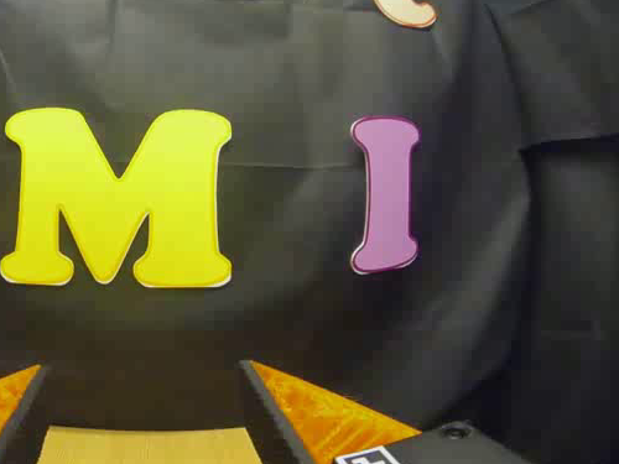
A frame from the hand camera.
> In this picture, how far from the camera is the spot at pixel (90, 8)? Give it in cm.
52.1 cm or so.
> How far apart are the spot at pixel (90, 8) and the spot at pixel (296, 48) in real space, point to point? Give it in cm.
~39.6 cm
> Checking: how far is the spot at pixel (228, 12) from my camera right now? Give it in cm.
Close to 63.8 cm.
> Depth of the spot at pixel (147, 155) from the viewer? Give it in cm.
It's about 53.7 cm away.
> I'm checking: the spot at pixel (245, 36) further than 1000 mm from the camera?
no
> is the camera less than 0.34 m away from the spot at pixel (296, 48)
no
